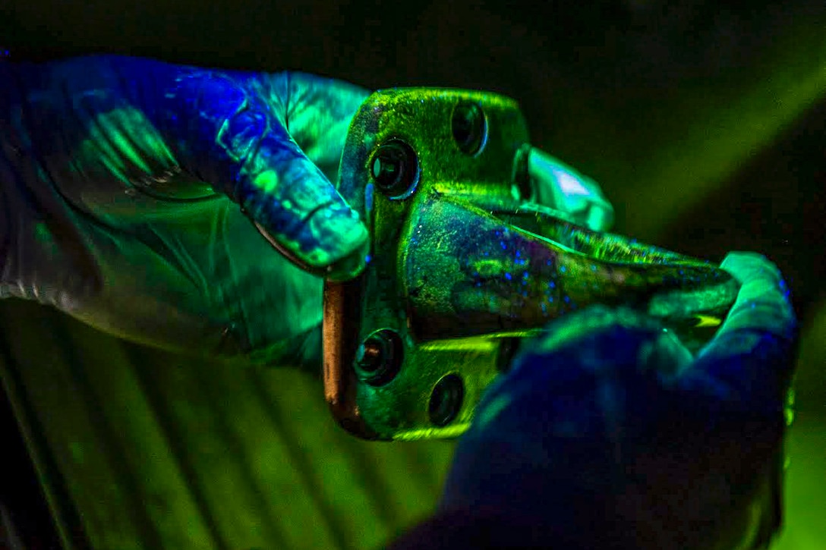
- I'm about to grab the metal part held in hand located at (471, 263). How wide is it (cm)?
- 9.3 cm
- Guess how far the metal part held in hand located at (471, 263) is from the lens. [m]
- 0.248 m
